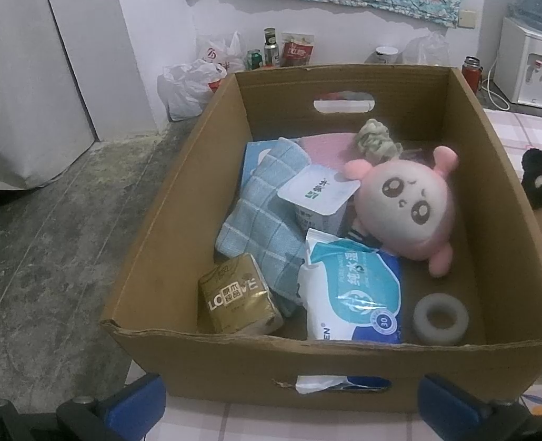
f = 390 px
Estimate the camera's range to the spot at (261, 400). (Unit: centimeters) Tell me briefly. Roughly 26.1 cm from the viewpoint.
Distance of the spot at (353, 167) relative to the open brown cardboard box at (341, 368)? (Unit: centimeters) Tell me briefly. Close to 20.4 cm.
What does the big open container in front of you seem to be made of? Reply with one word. Cardboard
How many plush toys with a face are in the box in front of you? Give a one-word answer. One
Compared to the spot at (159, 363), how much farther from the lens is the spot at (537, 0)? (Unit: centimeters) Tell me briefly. The gap is 91.0 cm.
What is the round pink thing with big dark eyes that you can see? It is a plush toy.
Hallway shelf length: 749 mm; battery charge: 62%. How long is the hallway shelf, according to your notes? 749 mm
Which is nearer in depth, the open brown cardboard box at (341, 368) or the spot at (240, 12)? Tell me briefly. I'd say the open brown cardboard box at (341, 368).
